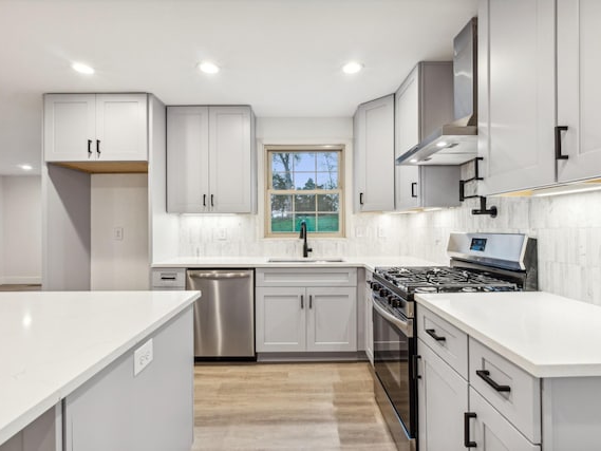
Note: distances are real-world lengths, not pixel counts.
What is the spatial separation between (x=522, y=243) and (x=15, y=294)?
253 centimetres

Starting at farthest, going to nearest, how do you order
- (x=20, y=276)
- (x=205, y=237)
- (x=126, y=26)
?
(x=20, y=276)
(x=205, y=237)
(x=126, y=26)

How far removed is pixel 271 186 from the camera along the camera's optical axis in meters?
3.86

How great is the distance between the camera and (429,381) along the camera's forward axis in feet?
5.10

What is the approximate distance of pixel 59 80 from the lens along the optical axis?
2.73 meters

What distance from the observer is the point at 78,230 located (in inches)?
135

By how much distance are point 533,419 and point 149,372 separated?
3.92 feet

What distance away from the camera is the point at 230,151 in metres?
3.38

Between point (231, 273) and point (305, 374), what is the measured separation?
109 centimetres

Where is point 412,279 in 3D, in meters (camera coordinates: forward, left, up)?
(2.00, -0.65, -0.31)

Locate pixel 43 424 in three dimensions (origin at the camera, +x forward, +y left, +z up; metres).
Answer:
(0.75, 0.56, -0.44)

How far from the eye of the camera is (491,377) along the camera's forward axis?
1.06m

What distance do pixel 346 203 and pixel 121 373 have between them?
2.99 metres

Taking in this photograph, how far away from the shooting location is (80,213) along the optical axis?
348cm

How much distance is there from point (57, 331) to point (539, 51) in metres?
1.92

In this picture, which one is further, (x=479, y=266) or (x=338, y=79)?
(x=338, y=79)

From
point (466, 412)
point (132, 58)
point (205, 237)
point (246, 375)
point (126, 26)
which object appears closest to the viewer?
point (466, 412)

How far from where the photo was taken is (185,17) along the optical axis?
1.93 m

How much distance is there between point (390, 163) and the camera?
3.07 metres

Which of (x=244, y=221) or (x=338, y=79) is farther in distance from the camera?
(x=244, y=221)

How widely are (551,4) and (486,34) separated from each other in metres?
0.46

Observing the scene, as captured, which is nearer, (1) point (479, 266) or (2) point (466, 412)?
(2) point (466, 412)

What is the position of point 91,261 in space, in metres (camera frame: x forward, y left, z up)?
(3.66, 2.24, -0.39)
